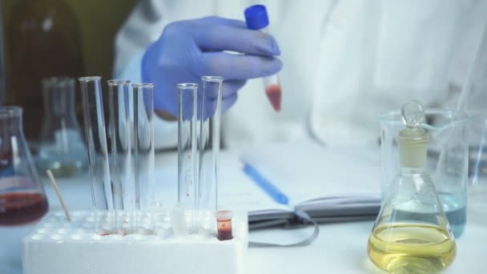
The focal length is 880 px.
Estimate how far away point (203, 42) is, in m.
0.905
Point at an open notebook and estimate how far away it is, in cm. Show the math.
Pixel: (315, 181)
Edge pixels: (248, 175), (378, 184)
Apparent span = √((378 − 248)² + (184 − 175)²) = 130 px
Real span ≈ 13.6 cm
Distance from the camera = focal length × real span / apparent span = 880 × 13.6 / 130 = 92.1 cm
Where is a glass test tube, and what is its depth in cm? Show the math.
Pixel: (98, 153)
Edge pixels: (90, 76), (106, 233)
Apparent span = √((106 − 90)² + (233 − 76)²) = 158 px
Real span ≈ 13.3 cm
Distance from the camera = focal length × real span / apparent span = 880 × 13.3 / 158 = 74.1 cm
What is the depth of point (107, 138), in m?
0.737
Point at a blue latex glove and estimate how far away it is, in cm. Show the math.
Pixel: (207, 58)
Edge pixels: (142, 70), (278, 47)
Apparent span = √((278 − 142)² + (70 − 47)²) = 138 px
Real span ≈ 14.2 cm
Distance from the camera = focal length × real span / apparent span = 880 × 14.2 / 138 = 90.6 cm
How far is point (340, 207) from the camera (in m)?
0.853
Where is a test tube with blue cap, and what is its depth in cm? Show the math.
Pixel: (262, 25)
Edge pixels: (254, 5), (278, 110)
Apparent span = √((278 − 254)² + (110 − 5)²) = 108 px
Real span ≈ 10.6 cm
Distance from the camera = focal length × real span / apparent span = 880 × 10.6 / 108 = 86.4 cm
